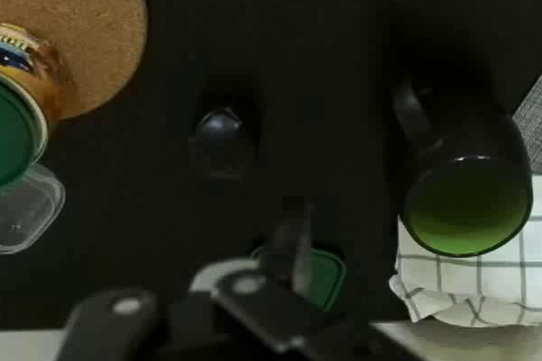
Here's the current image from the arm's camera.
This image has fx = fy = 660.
The black mug at (464, 189) measures 3.4 inches across.
Seen from the camera, the black mug at (464, 189) lies at a depth of 16.9 inches.
